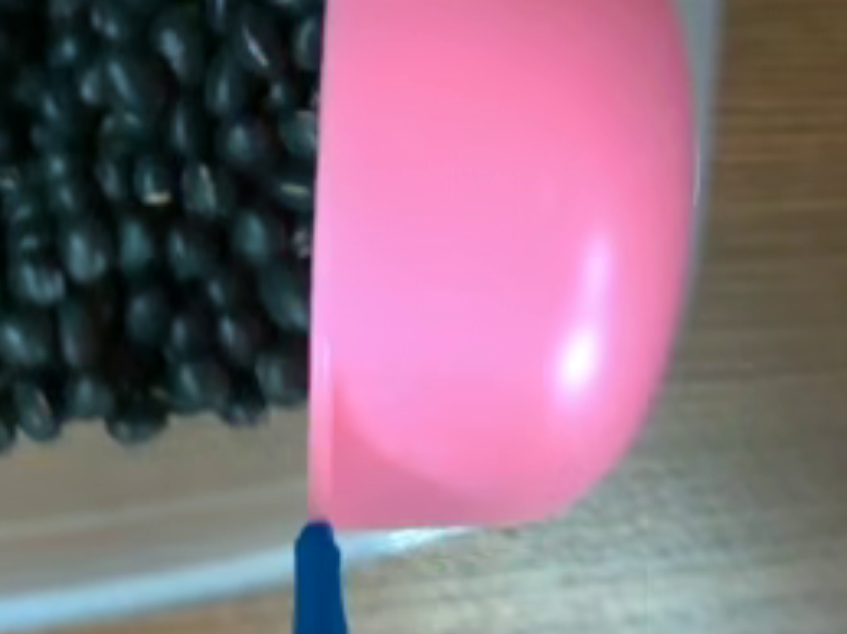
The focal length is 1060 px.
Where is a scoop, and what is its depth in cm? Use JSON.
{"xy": [505, 73], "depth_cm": 10.3}
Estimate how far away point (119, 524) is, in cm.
20.1
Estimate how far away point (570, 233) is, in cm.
10.2
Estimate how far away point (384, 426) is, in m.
0.108
